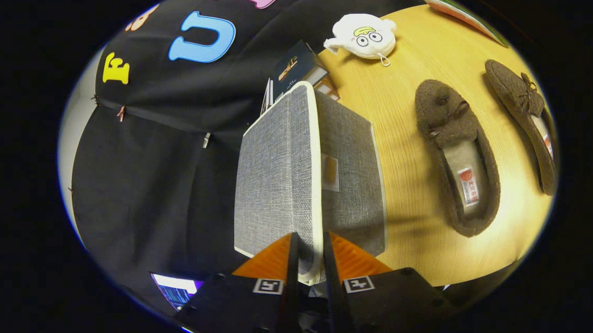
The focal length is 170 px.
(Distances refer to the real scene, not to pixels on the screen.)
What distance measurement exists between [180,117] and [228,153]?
1.401ft

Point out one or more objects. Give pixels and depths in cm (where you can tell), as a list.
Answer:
- white plush toy (364, 36)
- grey fabric storage box (350, 189): 19.6 cm
- wooden table (416, 231): 20.5 cm

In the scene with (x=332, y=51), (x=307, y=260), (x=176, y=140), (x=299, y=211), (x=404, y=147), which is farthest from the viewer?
(x=176, y=140)

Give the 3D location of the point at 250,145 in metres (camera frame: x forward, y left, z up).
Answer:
(0.300, 0.084, 0.042)

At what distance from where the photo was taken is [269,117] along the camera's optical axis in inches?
10.08

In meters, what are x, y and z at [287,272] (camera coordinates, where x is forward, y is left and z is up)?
(0.082, 0.007, -0.070)

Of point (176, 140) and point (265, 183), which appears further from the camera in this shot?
point (176, 140)

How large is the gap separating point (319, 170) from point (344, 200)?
0.062 metres

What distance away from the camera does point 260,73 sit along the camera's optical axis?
70.0cm

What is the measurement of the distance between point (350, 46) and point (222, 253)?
123.4 centimetres

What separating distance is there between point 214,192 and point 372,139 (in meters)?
0.944

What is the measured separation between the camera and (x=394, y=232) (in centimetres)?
23.8

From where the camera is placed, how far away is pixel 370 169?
9.80 inches

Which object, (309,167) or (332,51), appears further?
(332,51)

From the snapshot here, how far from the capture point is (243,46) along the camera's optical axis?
0.542 meters

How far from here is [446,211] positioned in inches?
6.76

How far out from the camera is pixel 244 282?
0.063 m

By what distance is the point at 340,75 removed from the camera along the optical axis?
1.359 ft
